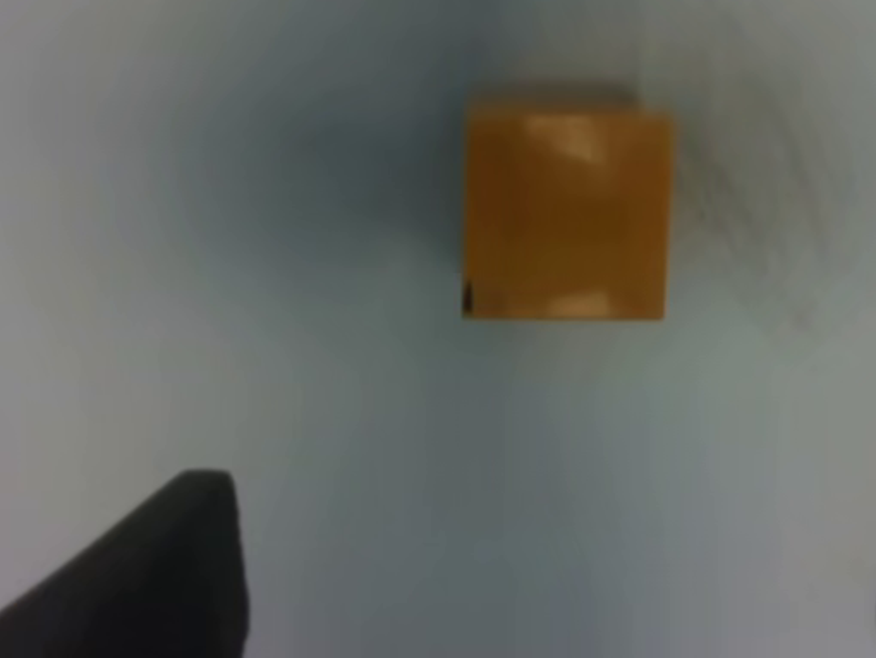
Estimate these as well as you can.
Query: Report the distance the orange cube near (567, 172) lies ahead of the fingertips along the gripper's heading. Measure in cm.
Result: 9.3 cm forward.
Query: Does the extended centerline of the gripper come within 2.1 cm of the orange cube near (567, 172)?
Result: yep
